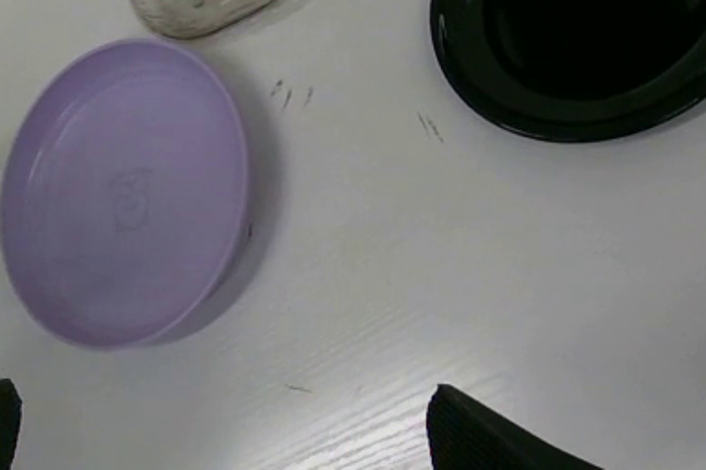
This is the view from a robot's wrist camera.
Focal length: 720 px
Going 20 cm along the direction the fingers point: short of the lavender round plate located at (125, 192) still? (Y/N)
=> Y
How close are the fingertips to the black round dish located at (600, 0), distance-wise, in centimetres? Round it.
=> 30 cm from the fingertips.
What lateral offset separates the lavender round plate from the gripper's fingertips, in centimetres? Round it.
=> Probably 8 cm to the left.
